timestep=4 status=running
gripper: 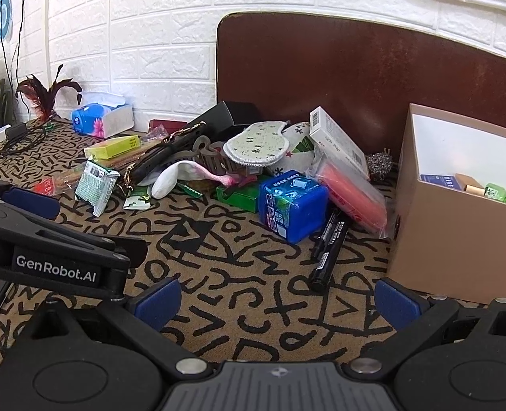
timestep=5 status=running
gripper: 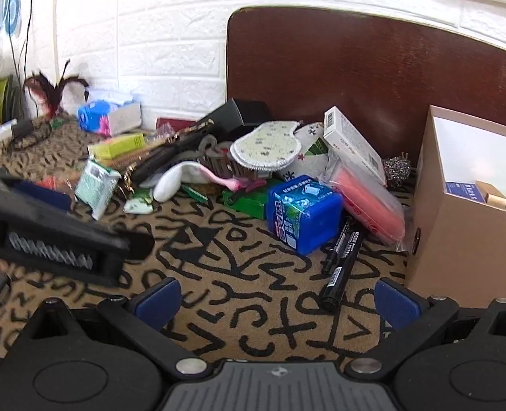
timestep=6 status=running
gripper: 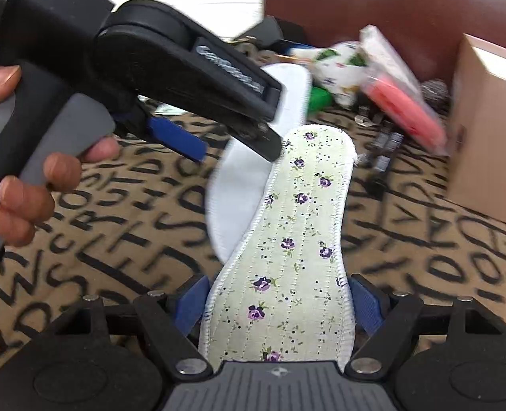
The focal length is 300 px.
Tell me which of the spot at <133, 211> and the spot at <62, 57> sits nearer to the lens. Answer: the spot at <62, 57>
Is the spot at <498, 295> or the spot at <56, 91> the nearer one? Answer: the spot at <56, 91>
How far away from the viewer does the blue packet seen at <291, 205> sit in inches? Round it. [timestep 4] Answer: 11 inches
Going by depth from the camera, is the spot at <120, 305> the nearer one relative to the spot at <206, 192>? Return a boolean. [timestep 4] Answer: true
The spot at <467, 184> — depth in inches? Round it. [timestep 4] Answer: 14 inches
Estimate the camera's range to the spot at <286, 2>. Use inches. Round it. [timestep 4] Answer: 16 inches
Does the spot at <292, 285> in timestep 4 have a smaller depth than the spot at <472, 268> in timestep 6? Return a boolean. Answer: false
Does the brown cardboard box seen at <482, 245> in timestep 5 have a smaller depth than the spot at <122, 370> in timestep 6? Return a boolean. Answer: false
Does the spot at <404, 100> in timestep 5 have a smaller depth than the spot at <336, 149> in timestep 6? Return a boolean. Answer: false
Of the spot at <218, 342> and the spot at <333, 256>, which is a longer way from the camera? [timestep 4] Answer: the spot at <333, 256>
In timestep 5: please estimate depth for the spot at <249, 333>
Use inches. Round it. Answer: 8 inches
